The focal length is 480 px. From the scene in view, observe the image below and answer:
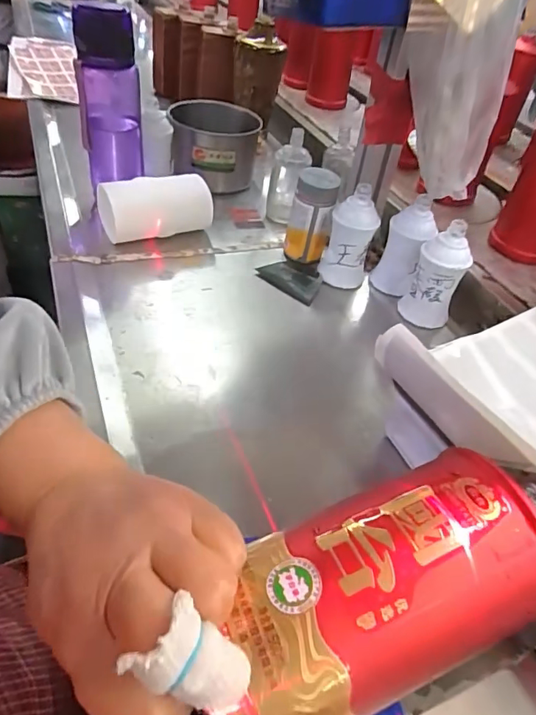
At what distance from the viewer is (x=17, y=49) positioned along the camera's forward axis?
933 mm

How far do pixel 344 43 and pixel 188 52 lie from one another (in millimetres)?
417

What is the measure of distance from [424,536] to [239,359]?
303 millimetres

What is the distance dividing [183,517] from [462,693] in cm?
22.5

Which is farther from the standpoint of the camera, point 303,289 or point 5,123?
point 5,123

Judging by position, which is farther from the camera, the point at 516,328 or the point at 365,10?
the point at 516,328

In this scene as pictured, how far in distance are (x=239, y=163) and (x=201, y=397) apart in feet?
1.361

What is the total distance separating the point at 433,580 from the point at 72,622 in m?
0.145

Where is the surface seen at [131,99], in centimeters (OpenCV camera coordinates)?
(-16.8, -31.7, 58.8)

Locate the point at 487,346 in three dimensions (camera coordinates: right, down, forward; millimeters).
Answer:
(200, -10, 436)

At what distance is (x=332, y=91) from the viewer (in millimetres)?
1213

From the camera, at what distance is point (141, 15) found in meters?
1.575

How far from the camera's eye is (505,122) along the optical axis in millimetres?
908

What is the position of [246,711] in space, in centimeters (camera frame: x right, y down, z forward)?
(-0.8, 13.2, 17.8)

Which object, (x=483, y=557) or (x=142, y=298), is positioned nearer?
(x=483, y=557)

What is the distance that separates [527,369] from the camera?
433 millimetres

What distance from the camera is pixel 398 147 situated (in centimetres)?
57.6

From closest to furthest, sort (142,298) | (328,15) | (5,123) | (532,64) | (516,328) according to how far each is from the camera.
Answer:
1. (328,15)
2. (516,328)
3. (142,298)
4. (532,64)
5. (5,123)

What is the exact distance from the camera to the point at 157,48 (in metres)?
0.941

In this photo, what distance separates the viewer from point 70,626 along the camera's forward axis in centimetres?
17.3

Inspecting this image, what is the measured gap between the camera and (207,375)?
459mm

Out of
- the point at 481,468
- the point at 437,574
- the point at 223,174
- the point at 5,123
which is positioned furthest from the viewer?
the point at 5,123

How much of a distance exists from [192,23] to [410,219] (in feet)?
2.131
